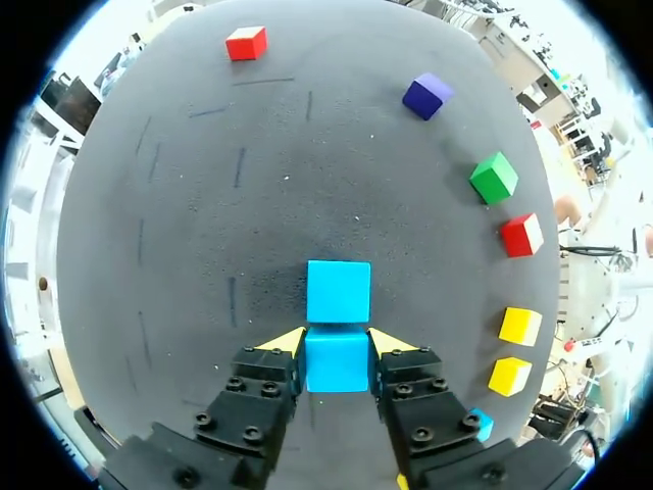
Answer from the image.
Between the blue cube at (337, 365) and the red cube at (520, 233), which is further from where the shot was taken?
The red cube is deeper.
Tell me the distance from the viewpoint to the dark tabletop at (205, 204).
Somewhere near 12.3 cm.
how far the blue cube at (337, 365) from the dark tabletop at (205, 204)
12.7 cm
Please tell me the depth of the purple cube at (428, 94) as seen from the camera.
Maybe 12.8 cm.
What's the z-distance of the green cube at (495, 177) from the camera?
12.8 cm from the camera.
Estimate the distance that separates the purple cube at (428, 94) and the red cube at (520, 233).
Around 13.9 cm, point to point.
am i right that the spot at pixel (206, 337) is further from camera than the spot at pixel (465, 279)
No.
